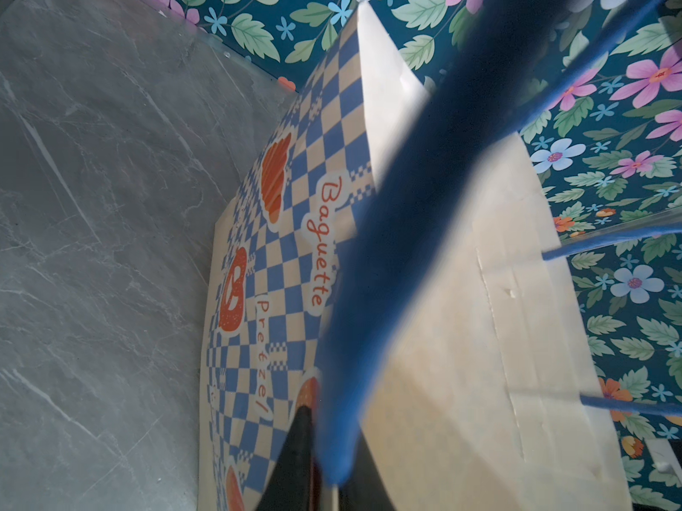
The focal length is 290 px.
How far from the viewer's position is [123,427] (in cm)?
25.1

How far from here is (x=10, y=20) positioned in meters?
0.285

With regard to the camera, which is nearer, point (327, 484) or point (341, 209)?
point (327, 484)

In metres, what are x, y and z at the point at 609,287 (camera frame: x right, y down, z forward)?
(0.715, 0.079, 0.787)

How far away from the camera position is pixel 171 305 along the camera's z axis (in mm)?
297

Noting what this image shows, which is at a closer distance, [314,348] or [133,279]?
[314,348]

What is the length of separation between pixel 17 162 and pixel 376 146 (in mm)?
353

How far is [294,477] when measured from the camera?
0.210 ft

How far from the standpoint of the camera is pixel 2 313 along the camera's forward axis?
22.7cm

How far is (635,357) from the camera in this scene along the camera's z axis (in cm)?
71.8

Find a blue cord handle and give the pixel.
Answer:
[422,199]

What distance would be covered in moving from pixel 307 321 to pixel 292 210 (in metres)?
0.051

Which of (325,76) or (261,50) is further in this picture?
(261,50)

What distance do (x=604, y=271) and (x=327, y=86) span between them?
39.19 inches

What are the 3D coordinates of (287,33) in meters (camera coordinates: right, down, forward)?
(-0.080, -0.308, 0.422)

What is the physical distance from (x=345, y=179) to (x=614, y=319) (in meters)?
0.979

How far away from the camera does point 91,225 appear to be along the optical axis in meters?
0.277

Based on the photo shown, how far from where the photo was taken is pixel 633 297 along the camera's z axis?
74.3 centimetres
